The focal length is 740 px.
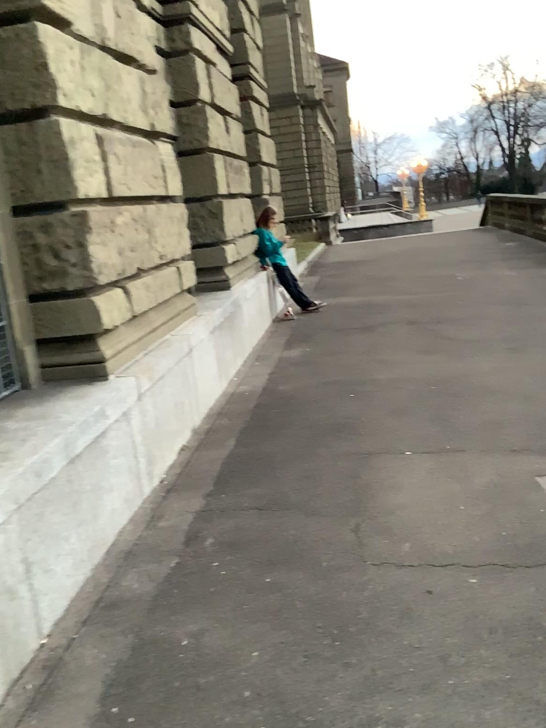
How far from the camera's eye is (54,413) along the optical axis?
3.72 meters

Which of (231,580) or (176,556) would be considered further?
(176,556)

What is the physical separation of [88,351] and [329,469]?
1.62 m

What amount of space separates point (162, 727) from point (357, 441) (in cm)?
273

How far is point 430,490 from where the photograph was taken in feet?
13.6

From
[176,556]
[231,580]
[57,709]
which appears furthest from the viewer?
[176,556]

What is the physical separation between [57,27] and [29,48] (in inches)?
10.5

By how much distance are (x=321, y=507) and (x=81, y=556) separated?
1281mm

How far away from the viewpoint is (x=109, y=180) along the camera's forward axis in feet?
15.6

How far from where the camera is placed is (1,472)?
2895 mm

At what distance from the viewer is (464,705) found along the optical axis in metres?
2.48

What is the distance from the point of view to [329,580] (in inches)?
130

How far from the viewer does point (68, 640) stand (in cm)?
299

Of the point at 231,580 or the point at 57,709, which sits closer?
the point at 57,709

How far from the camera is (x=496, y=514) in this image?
3.80 meters

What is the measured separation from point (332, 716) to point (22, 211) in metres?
3.04

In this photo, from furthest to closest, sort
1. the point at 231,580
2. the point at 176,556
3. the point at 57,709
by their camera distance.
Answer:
the point at 176,556, the point at 231,580, the point at 57,709

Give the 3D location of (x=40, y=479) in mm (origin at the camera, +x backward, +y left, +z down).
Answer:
(-3111, 978, 486)

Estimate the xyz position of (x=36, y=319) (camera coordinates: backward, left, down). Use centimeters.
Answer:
(-424, 136, -26)

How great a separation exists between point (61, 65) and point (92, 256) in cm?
110

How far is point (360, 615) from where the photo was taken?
3.02 meters

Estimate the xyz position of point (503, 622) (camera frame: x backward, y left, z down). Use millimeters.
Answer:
(-2900, -881, 989)

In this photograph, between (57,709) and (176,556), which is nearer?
(57,709)
